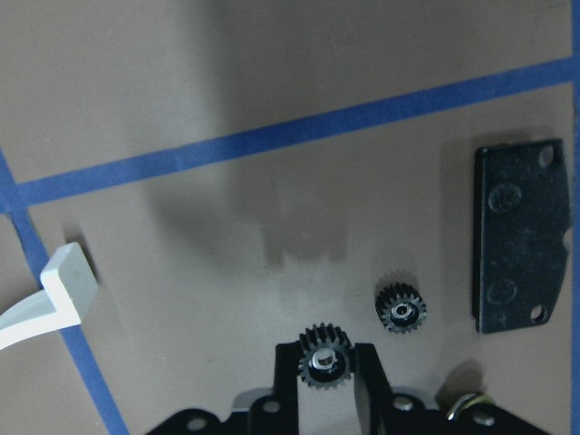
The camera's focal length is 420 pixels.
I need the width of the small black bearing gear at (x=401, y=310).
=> 0.8 inches
